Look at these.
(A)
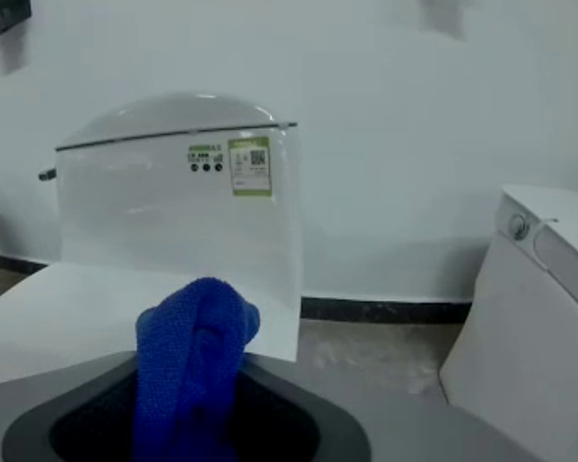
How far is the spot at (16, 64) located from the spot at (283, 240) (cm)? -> Roughly 94.8 cm
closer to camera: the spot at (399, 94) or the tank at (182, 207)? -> The tank at (182, 207)
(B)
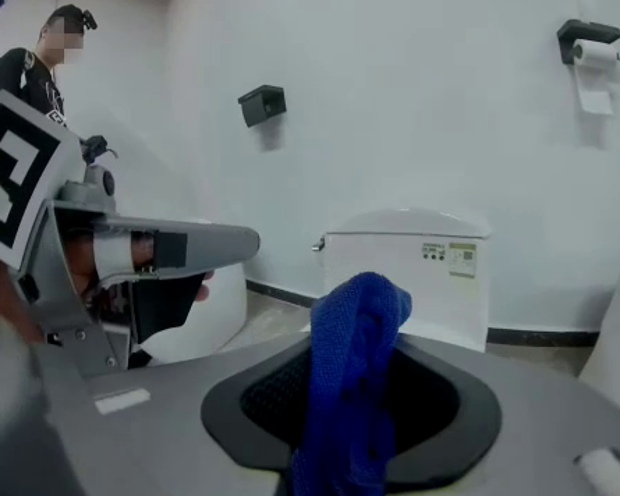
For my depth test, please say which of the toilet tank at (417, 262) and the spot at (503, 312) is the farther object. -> The spot at (503, 312)
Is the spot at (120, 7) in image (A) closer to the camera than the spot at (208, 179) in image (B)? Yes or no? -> Yes
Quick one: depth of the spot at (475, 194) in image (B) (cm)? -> Roughly 49.0 cm
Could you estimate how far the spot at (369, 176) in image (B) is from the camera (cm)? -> Roughly 67.8 cm
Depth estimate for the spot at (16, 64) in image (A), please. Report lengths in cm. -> Roughly 39.5 cm
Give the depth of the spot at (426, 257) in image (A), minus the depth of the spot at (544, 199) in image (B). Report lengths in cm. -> 37.8 cm
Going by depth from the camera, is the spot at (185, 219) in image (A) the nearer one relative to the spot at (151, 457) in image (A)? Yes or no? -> No
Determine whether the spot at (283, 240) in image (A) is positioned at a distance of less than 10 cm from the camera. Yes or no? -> No
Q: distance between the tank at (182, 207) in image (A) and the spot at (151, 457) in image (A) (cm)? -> Roughly 30.3 cm
